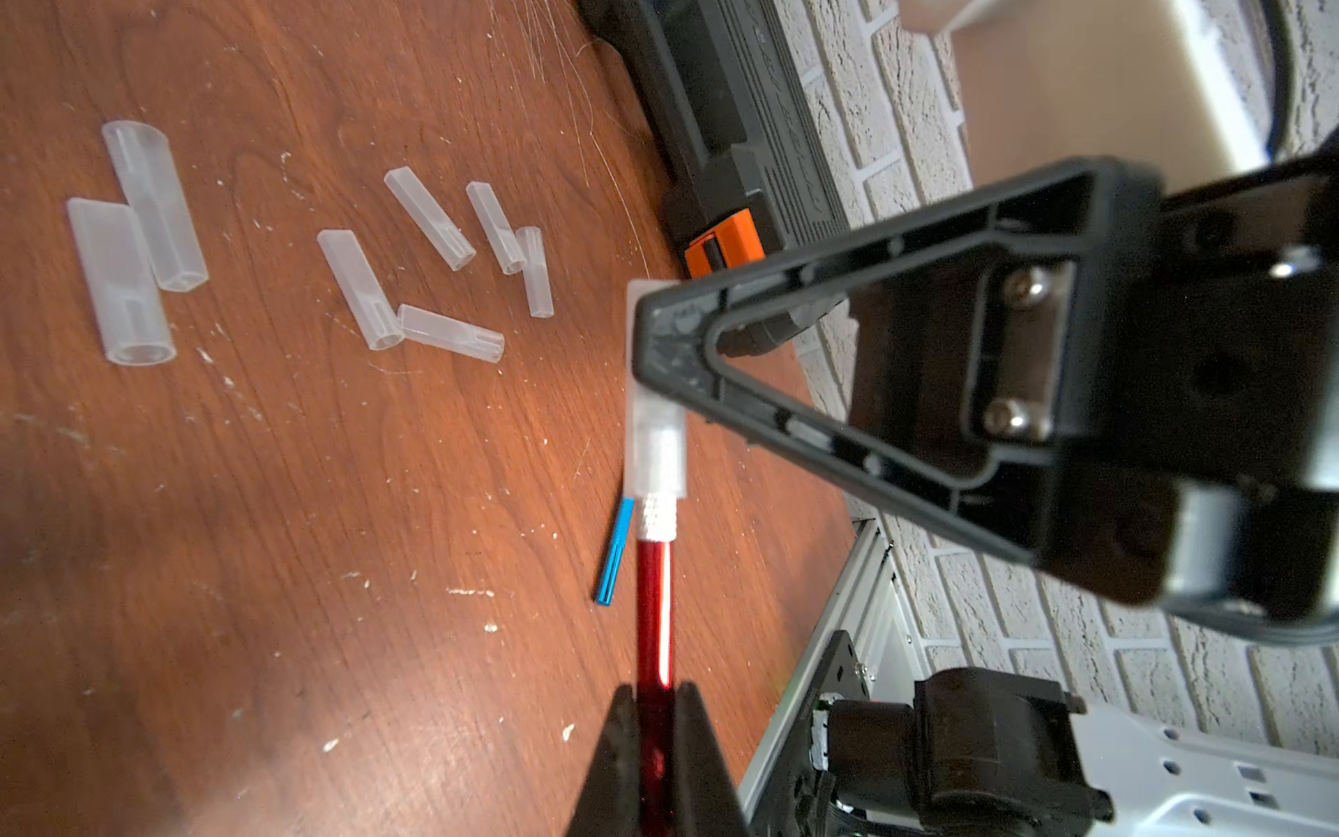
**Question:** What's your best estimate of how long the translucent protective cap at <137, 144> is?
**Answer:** 0.048 meters

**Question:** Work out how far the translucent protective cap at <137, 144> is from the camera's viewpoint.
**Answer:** 0.132 meters

